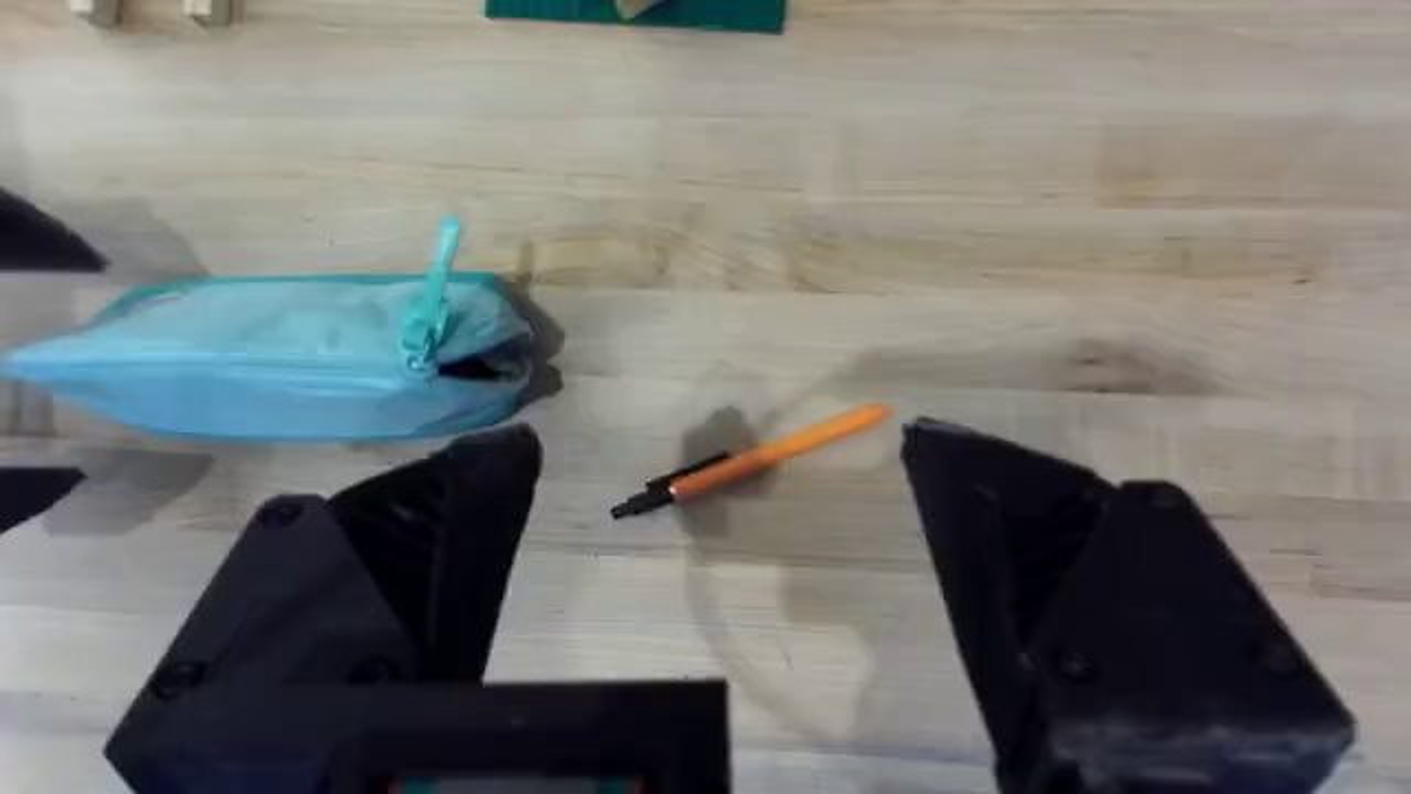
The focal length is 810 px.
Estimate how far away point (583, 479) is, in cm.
41.3
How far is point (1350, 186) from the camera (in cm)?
38.4
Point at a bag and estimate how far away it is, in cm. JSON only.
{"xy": [320, 356], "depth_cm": 33.8}
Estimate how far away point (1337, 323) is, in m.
0.38
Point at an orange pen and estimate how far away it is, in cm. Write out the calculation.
Pixel: (722, 470)
Edge pixels: (611, 512), (885, 408)
Apparent size = √((885 − 611)² + (512 − 408)²) = 293 px
Actual size ≈ 14.5 cm
Depth = focal length × actual size / apparent size = 810 × 14.5 / 293 = 40.1 cm
